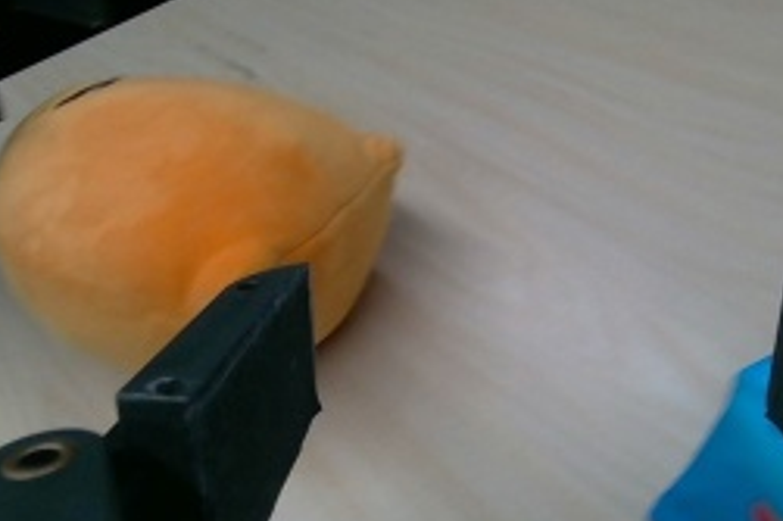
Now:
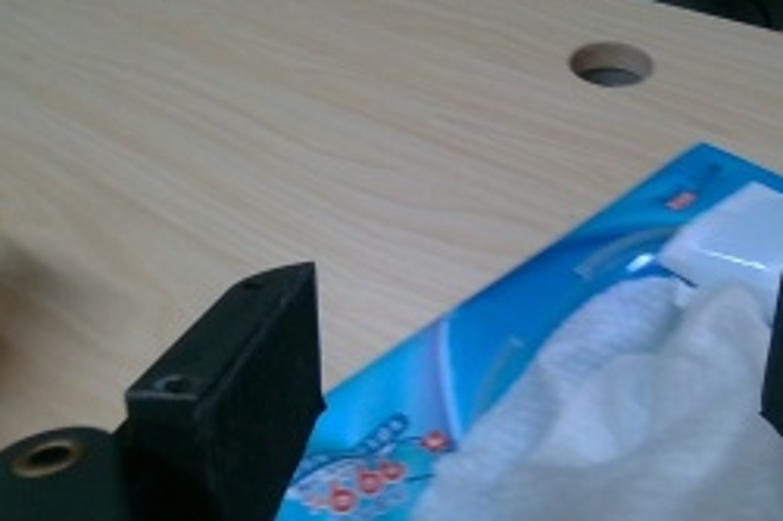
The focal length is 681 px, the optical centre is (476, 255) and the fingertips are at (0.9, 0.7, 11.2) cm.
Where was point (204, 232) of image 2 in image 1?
[558, 192]
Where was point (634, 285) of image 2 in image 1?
out of view
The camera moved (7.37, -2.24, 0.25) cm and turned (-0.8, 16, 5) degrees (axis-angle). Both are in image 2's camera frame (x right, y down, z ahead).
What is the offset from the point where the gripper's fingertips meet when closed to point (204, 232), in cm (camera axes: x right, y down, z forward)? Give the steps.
In image 1: (558, 192)
Lens distortion: small
With the camera's turn undone = (558, 192) rotated by (0.8, -16, -5) degrees = (360, 183)
Parallax in x = 360 - 204 = 156 px
Pixels from centre = 360 - 476 = -116 px
Depth = (focal length * move right - pixels from centre * move ahead) / parallax = (681 * 7.37 - (-116) * 0.25) / 156 = (5018.97 - (-29)) / 156 = 5047.97 / 156 = 32.4 cm
Right of the camera = (x - centre x) * depth / focal length = (204 - 476) * 32.4 / 681 = -12.9 cm
Down from the camera = (y - centre y) * depth / focal length = (232 - 255) * 32.4 / 681 = -1.1 cm
From the fingertips = (right, down, depth) - fingertips = (-12.9, -1.1, 32.4) - (0.9, 0.7, 11.2) = (-13.8, -1.8, 21.2) cm
If I closed now, would that point be between the fingertips? no
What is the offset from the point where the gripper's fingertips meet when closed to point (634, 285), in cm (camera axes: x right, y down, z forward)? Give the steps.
In image 1: out of view, so can't triangulate
Depth ~ 18.9 cm
Right of the camera = (x - centre x) * depth / focal length = (634 - 476) * 18.9 / 681 = 4.4 cm
Down from the camera = (y - centre y) * depth / focal length = (285 - 255) * 18.9 / 681 = 0.8 cm
From the fingertips = (right, down, depth) - fingertips = (4.4, 0.8, 18.9) - (0.9, 0.7, 11.2) = (3.5, 0.1, 7.7) cm
If I closed now, would that point be between the fingertips? no
